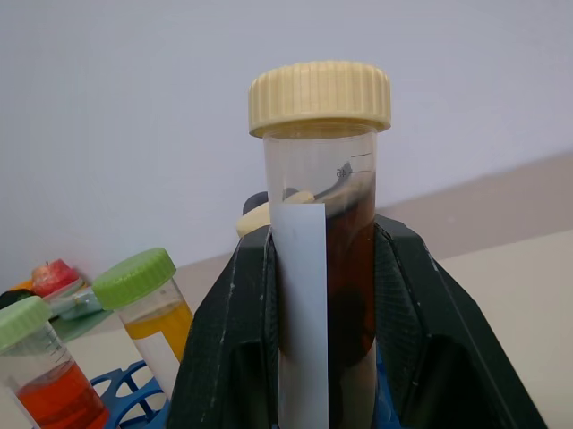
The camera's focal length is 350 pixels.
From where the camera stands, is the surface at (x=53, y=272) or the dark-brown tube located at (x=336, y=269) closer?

The dark-brown tube located at (x=336, y=269)

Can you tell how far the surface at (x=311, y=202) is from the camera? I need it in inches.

2.9in

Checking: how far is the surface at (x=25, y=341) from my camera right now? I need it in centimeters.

16.8cm

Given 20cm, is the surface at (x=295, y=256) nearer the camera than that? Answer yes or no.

Yes

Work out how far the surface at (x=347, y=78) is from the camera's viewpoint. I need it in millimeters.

69mm

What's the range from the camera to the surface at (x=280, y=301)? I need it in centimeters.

8.0cm

